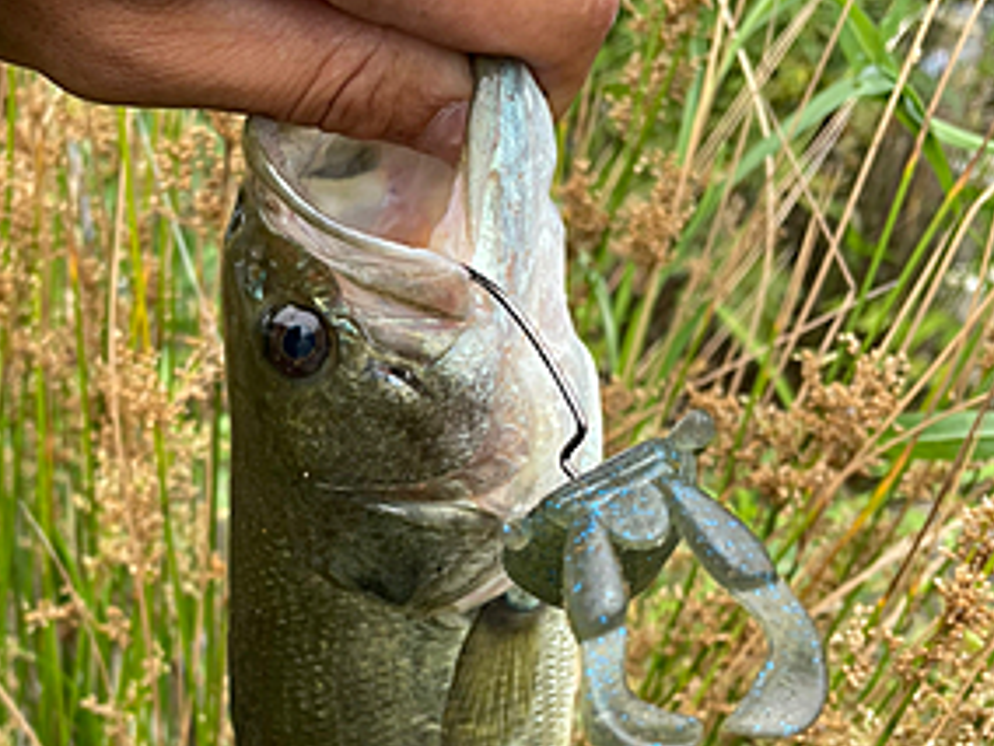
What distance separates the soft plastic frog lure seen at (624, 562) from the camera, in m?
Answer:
0.500 m.
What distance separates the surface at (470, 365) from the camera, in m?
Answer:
0.574 m.
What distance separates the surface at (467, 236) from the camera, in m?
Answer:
0.557 m.
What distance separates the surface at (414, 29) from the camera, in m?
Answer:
0.510 m.
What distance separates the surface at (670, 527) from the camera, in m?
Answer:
0.494 m.
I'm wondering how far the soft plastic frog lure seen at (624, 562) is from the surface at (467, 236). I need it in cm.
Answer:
9.8 cm.
